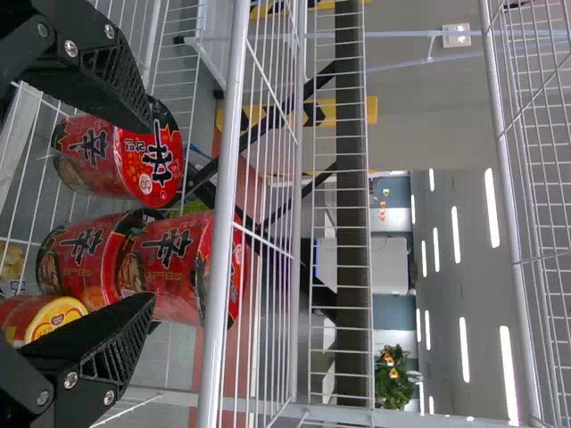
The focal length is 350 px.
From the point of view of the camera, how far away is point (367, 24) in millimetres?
1707

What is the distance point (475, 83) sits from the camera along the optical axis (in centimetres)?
151.0

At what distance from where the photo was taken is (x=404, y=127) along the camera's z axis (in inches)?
67.01

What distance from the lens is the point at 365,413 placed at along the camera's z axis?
0.417m

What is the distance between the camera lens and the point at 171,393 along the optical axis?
1.498 feet

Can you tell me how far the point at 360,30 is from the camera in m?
0.588

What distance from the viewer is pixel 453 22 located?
1.601m

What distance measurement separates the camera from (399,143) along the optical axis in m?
1.864
